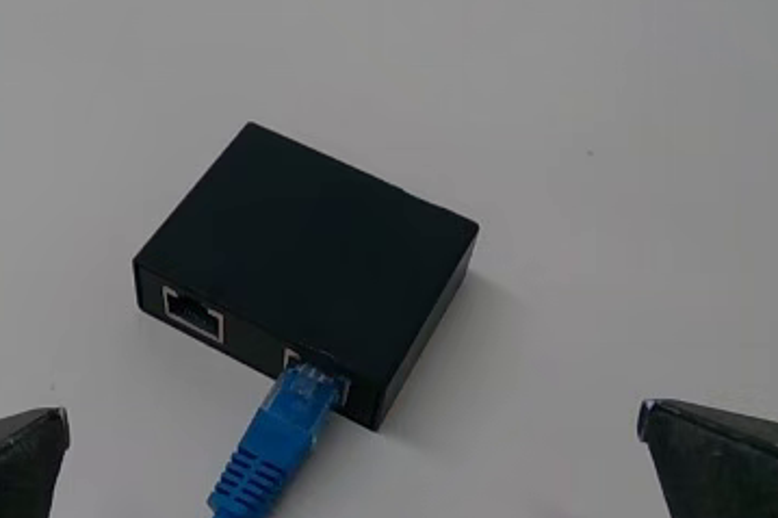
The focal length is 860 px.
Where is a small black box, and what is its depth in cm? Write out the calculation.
Pixel: (293, 256)
Opposite edges: (182, 200), (432, 331)
Size in pixels = sqrt((432 - 182)**2 + (331 - 200)**2) = 282 px
Real size ~ 5.5 cm
Distance from the camera = focal length * real size / size in pixels = 860 * 5.5 / 282 = 16.8 cm
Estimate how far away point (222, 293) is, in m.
0.157
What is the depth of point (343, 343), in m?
0.153
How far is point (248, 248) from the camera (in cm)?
16.3
